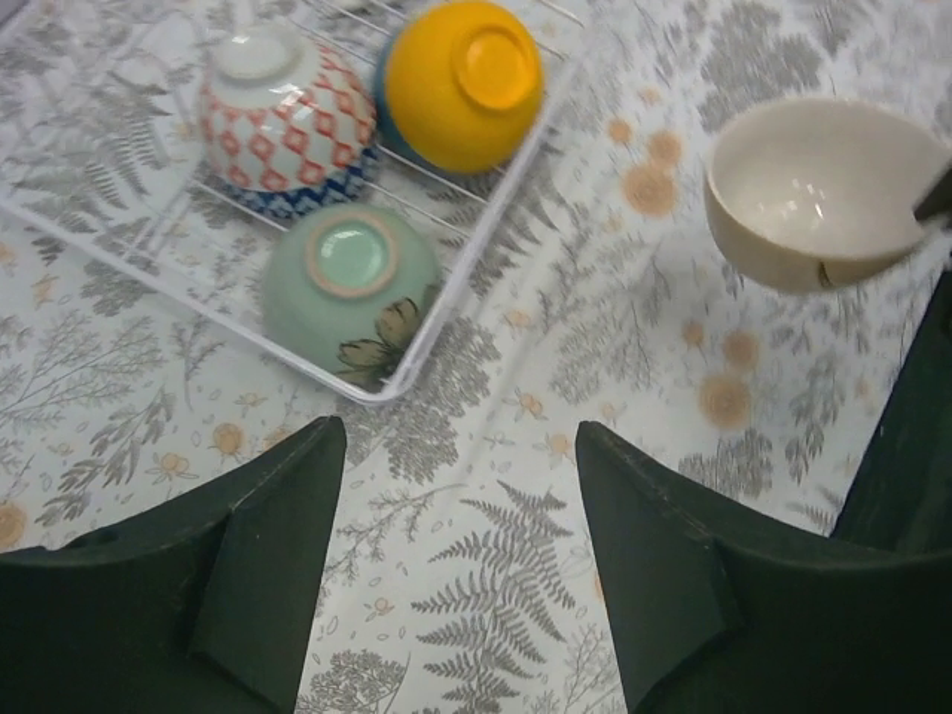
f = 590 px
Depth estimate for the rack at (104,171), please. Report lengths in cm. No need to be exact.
42cm.
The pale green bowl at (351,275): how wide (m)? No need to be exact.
0.10m.
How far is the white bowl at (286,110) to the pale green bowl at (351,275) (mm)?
108mm.
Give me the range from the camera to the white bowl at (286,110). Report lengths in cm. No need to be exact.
34cm.
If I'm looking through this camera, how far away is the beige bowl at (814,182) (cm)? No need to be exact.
33cm.
